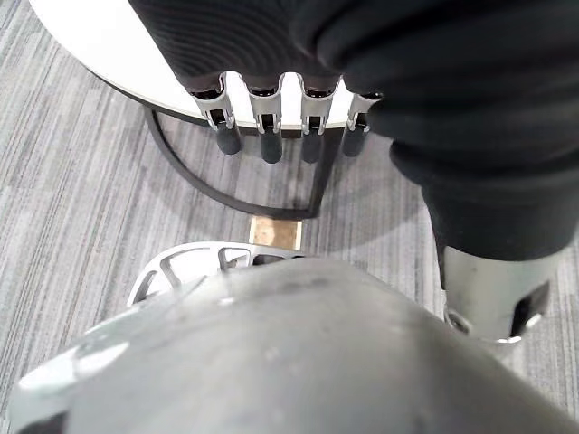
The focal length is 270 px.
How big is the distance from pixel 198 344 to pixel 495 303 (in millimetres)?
161

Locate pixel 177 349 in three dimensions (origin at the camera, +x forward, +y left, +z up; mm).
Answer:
(153, 67, -71)

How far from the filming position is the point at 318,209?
623 millimetres

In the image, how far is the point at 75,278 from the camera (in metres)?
0.566

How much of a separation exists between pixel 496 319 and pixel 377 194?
50.7cm

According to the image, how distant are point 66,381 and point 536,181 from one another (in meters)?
0.247

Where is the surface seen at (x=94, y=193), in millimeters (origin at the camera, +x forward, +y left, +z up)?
(620, 462, 69)

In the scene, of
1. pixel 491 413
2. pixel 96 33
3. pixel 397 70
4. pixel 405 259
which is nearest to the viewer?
pixel 397 70

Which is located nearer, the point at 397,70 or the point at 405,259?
the point at 397,70

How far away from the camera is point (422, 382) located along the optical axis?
0.404 feet

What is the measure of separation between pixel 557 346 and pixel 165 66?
845 mm

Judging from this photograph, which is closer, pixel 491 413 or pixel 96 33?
pixel 491 413

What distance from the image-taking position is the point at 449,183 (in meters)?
0.096

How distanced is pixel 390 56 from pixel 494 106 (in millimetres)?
27

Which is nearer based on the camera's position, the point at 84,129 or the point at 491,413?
the point at 491,413

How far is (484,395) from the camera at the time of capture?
5.24 inches

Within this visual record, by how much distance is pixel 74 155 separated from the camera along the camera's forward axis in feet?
2.123

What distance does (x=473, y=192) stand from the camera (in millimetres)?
91

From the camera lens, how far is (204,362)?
0.453 feet

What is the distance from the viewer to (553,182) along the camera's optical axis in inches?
3.44

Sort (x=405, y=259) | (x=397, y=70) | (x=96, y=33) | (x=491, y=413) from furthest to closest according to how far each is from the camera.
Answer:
(x=405, y=259) → (x=96, y=33) → (x=491, y=413) → (x=397, y=70)

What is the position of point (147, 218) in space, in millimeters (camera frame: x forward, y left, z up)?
(605, 334, 14)

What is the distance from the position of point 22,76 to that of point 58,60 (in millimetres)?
103
